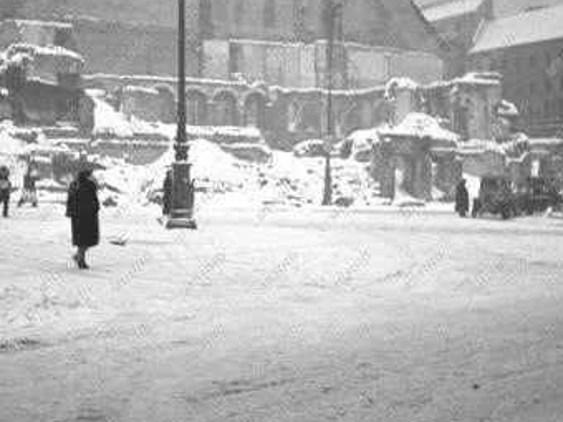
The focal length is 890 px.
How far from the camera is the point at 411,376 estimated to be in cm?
783

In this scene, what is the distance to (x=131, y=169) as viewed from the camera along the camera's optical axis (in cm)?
4330

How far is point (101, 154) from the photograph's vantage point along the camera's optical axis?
44.5 metres

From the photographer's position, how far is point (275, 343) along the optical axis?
9.23 meters

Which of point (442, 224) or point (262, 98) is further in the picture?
point (262, 98)

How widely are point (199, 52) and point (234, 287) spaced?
5945 centimetres

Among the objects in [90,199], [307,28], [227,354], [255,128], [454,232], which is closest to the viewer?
[227,354]

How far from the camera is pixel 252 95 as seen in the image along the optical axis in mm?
64635

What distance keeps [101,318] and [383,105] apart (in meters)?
59.0

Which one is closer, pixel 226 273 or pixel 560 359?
pixel 560 359

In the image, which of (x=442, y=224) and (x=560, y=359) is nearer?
(x=560, y=359)

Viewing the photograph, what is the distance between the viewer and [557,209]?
40.4 metres

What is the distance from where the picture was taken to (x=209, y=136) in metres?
52.5

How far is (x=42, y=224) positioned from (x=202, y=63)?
50199mm

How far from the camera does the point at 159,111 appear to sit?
59.8 meters

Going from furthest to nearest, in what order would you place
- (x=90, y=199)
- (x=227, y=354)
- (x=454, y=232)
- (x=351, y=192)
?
(x=351, y=192)
(x=454, y=232)
(x=90, y=199)
(x=227, y=354)

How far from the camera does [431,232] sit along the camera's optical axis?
24.4 m

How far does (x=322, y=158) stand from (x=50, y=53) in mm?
17009

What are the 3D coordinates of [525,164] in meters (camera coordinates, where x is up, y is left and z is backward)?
(2.87, -14.82, -55.33)

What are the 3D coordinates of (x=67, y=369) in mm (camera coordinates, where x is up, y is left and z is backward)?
(-1412, 1905, -7818)

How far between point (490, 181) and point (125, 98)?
89.9 ft

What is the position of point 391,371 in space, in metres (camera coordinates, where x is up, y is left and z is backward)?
(-1.41, -0.96, -8.01)

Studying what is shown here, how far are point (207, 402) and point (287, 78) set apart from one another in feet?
223
